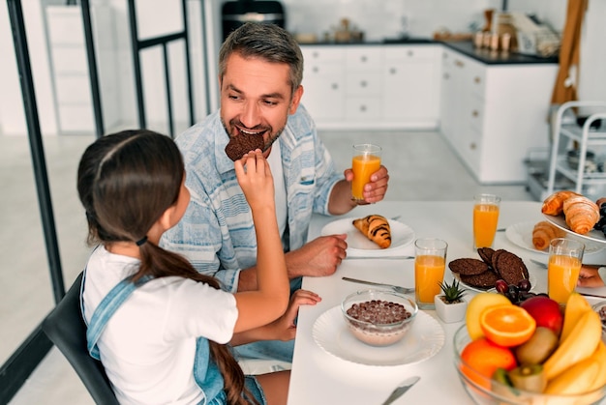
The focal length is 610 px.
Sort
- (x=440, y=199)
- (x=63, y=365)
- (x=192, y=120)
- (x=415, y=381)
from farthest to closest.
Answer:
(x=192, y=120) → (x=440, y=199) → (x=63, y=365) → (x=415, y=381)

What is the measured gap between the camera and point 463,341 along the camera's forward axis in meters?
0.94

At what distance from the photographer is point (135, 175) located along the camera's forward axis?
3.32ft

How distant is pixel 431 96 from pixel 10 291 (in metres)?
4.65

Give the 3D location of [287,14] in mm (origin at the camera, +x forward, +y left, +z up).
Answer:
(6484, 160, 2012)

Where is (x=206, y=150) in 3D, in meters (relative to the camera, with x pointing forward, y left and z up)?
(1.57, 0.25, 0.14)

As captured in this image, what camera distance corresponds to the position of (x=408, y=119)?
6219mm

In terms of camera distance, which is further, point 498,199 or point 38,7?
point 38,7

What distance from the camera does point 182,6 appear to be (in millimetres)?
4867

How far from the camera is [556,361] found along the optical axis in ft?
2.72

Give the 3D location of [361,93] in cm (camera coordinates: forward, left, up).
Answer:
(617, -59, 111)

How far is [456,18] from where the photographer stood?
6.39m

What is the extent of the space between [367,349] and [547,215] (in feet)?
2.09

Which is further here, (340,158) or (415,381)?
(340,158)

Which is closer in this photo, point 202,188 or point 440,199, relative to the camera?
point 202,188

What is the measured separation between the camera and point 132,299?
3.38 feet

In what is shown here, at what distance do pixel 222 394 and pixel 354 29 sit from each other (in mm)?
5656

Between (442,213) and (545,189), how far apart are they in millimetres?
2303

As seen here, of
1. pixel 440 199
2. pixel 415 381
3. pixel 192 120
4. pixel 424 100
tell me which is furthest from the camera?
pixel 424 100

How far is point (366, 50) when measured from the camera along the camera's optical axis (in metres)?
6.02

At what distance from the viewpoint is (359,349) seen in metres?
1.08

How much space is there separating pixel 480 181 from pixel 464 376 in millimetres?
3755

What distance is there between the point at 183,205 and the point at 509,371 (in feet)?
2.10
